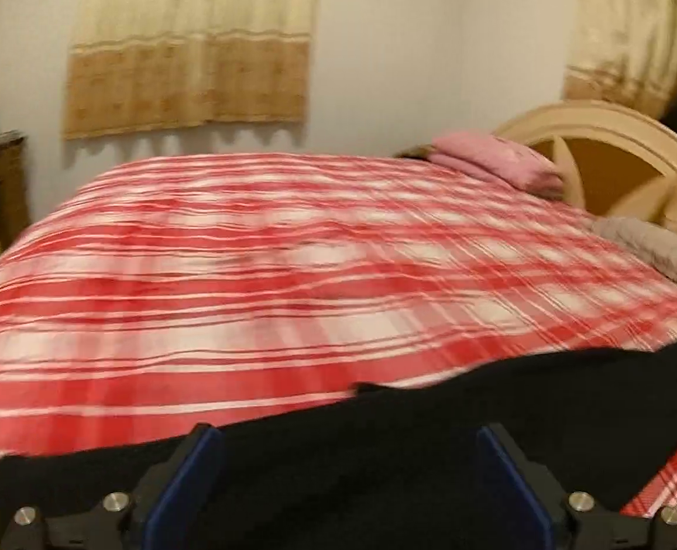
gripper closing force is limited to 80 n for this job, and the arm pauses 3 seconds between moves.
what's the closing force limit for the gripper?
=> the closing force limit is 80 n.
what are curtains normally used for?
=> they cover windows to block light and give privacy.
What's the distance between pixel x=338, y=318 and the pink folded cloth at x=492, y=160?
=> approx 1.32 m
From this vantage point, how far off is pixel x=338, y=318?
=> That's 0.34 m.
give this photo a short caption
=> gripper over fabric on a bed
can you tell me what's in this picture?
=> a bedroom with a bed under a red and white plaid cover, a black cloth lying across the front, pillows near a curved headboard, and gripper fingers at the bottom edge.
